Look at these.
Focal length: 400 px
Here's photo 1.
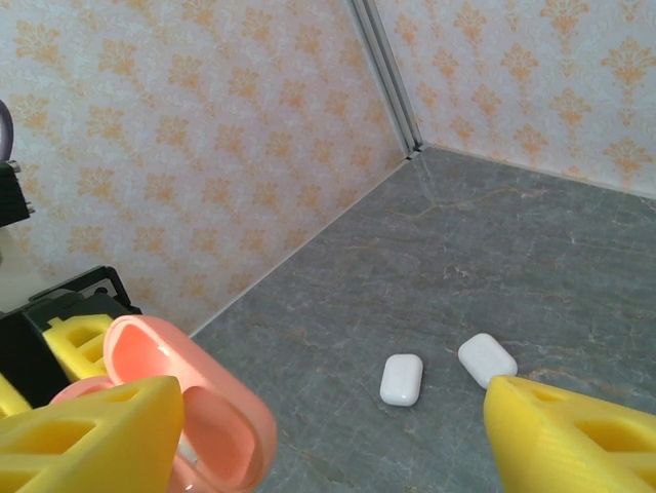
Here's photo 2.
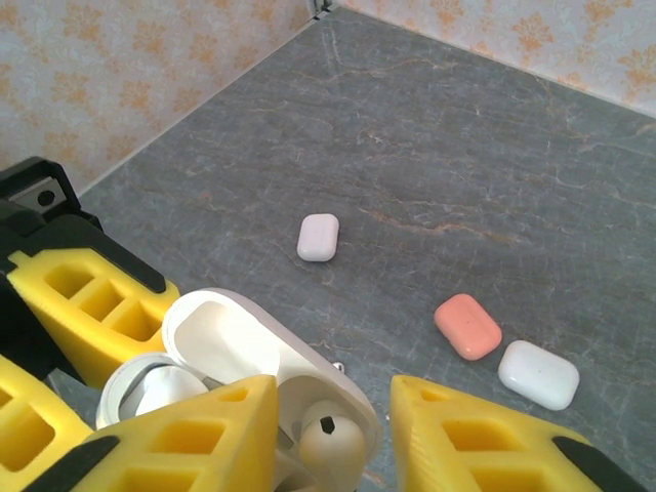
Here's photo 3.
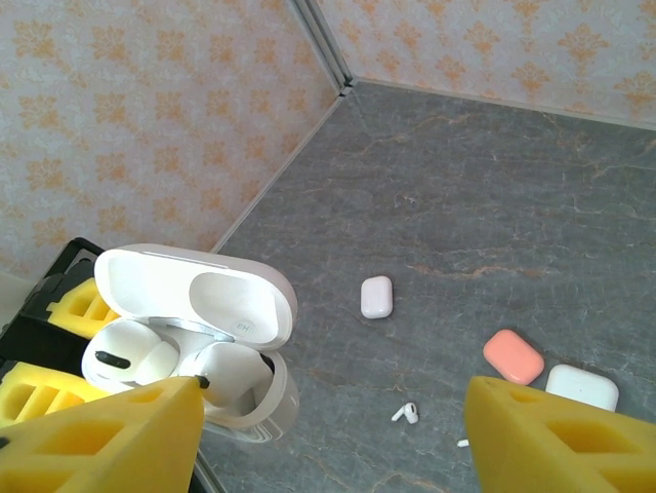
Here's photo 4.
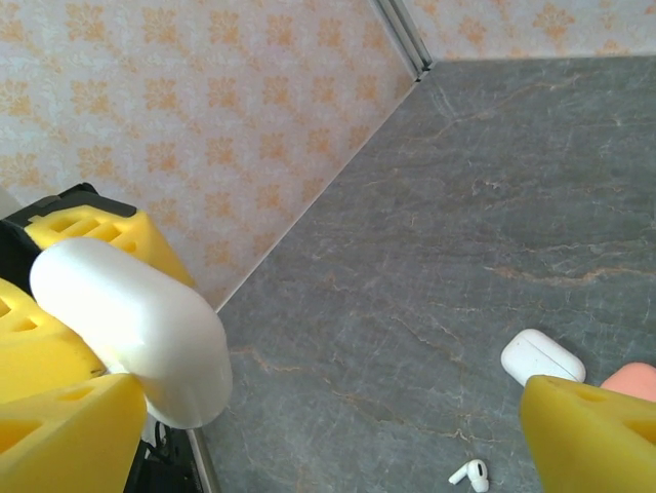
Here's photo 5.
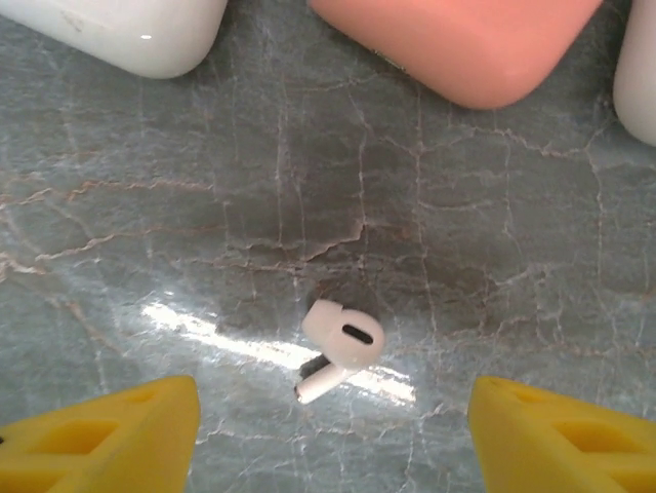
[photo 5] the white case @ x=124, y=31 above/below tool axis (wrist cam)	Up by 7.6 cm
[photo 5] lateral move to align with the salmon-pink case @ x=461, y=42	Right by 2.5 cm
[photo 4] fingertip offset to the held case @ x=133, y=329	Left by 4.2 cm / up by 1.9 cm / back by 0.1 cm
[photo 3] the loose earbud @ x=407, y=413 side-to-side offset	Right by 8.6 cm
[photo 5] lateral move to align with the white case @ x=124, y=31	Left by 4.3 cm
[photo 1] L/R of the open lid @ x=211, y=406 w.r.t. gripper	Left
